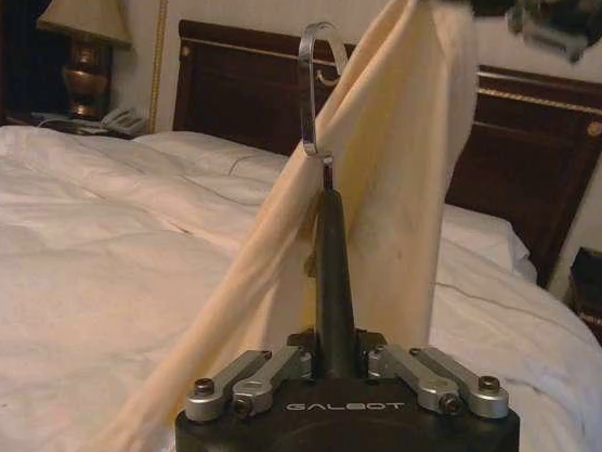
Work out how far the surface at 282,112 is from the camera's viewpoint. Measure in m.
2.03m.
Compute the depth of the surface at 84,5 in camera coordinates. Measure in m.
2.16m.
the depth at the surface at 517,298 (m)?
0.84m.
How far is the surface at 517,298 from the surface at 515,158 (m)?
0.93m.
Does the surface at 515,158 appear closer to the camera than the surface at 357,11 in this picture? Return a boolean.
True
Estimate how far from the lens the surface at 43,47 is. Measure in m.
3.07m.
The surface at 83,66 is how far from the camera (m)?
2.32m.
